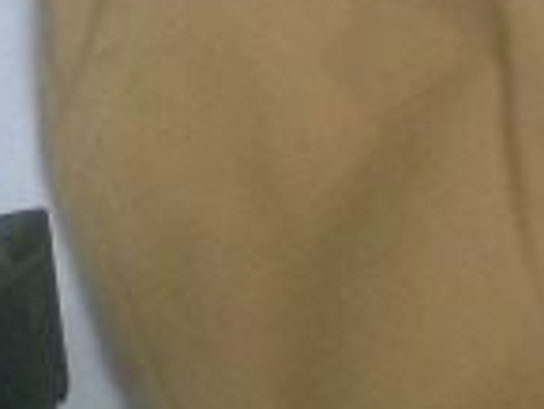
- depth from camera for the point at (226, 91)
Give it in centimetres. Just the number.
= 18.7
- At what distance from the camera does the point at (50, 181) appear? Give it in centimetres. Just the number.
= 17.7
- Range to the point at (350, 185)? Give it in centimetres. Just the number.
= 17.3
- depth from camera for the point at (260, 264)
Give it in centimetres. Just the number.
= 16.4
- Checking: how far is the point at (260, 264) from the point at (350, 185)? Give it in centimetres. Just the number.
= 2.6
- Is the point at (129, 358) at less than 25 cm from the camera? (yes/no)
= yes
